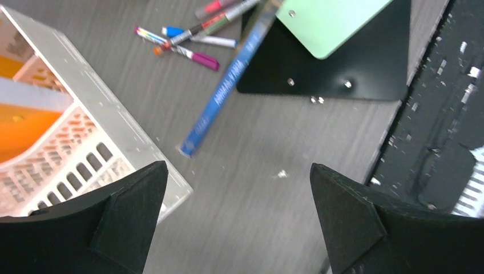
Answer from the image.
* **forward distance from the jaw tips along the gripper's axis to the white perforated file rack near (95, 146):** 15.1 cm.
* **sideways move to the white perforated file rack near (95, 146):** Left 22.3 cm.
